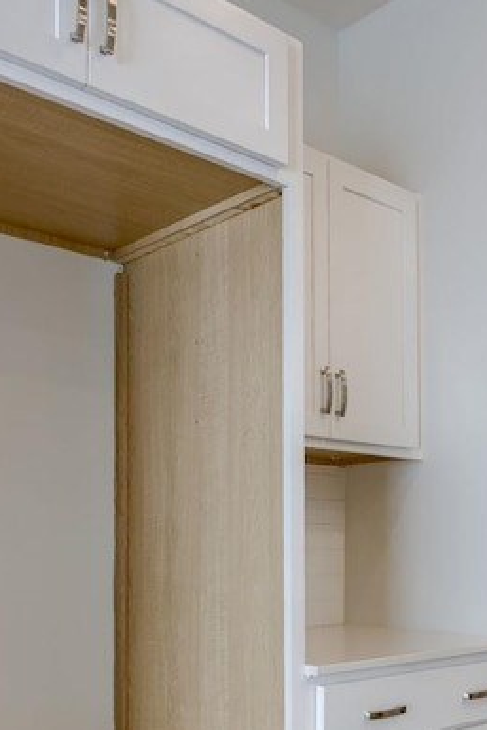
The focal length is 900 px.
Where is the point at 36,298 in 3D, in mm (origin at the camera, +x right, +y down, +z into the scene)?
(-490, -142, 2241)

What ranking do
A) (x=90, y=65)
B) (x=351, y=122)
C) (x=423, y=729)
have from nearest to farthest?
(x=90, y=65) < (x=423, y=729) < (x=351, y=122)

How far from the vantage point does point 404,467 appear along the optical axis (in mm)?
2647

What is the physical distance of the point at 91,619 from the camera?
2204 millimetres

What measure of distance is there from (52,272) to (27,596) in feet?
2.56

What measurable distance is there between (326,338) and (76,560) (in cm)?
84

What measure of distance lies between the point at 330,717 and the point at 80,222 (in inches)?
49.4

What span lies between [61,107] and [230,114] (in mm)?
348

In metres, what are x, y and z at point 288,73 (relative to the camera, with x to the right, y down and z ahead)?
(0.10, -0.57, 2.00)

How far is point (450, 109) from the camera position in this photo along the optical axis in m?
2.74

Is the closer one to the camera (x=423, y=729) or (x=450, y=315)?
(x=423, y=729)

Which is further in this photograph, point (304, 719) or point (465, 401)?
point (465, 401)

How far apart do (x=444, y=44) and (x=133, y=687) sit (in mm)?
1997

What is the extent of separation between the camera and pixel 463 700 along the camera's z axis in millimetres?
2080

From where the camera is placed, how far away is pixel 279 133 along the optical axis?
194 cm

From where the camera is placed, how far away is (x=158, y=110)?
1726 mm

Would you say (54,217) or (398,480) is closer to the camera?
(54,217)

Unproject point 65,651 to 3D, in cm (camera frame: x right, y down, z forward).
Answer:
(-44, 70, 214)

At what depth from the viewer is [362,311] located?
8.16 feet

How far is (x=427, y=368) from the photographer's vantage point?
2633mm

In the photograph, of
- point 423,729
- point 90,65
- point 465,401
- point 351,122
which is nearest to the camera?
point 90,65

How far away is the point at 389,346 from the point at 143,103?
110 centimetres

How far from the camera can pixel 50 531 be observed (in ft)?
7.09
